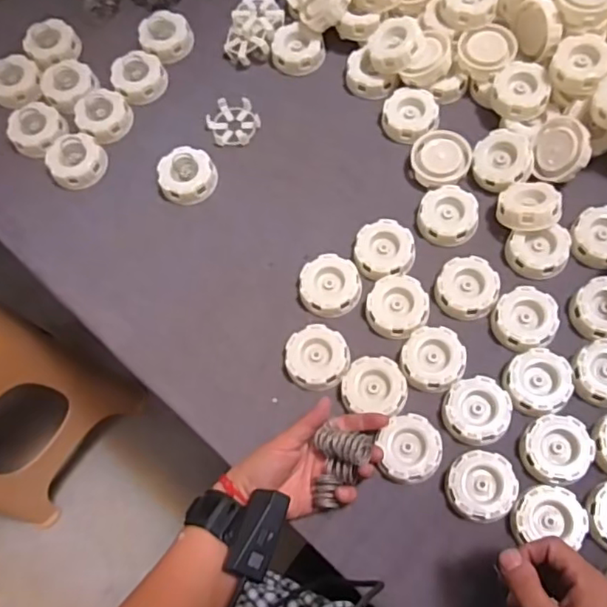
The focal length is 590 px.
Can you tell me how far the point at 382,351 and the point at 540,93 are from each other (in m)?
0.327

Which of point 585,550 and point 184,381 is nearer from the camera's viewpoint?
point 585,550

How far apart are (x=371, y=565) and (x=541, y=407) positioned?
0.696ft

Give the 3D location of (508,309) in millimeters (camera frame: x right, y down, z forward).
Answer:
(204, 9, 571)

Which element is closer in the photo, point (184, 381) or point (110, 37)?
point (184, 381)

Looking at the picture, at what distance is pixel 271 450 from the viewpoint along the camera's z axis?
0.499 metres

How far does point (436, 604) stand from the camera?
18.93 inches

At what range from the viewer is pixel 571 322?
1.865 ft

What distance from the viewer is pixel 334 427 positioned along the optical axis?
0.531 m

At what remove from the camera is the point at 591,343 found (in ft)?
1.776

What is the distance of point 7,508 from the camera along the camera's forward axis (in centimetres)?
110.8

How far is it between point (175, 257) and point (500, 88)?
15.57 inches

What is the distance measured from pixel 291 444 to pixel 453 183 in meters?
0.338

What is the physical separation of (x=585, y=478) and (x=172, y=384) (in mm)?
409

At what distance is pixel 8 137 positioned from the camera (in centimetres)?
73.3

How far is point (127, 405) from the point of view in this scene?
51.33 inches

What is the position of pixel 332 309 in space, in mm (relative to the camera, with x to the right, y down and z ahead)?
(32, 10, 594)

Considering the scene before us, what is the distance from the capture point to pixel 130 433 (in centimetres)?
129.9

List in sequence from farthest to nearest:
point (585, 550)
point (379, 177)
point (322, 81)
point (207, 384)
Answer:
point (322, 81) → point (379, 177) → point (207, 384) → point (585, 550)

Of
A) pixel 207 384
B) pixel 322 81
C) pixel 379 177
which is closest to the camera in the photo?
pixel 207 384

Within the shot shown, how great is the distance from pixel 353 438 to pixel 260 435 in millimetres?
114

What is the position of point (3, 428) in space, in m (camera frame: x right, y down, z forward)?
(-0.635, 0.279, 1.299)
